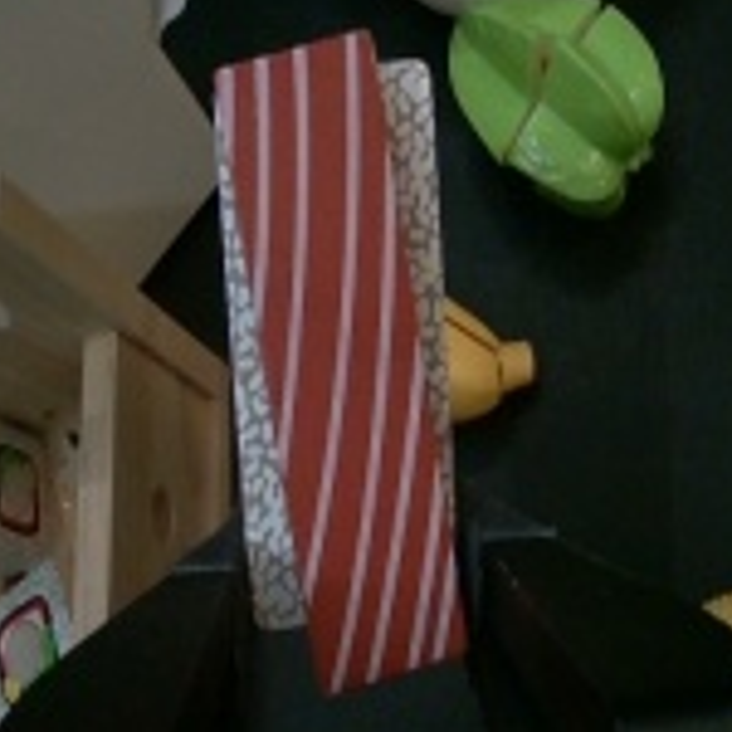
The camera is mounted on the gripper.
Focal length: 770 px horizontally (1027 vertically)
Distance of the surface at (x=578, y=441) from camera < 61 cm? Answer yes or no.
yes

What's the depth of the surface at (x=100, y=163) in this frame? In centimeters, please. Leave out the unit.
26.5

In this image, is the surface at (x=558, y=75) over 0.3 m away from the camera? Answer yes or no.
no

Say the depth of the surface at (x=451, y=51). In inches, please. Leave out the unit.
11.0

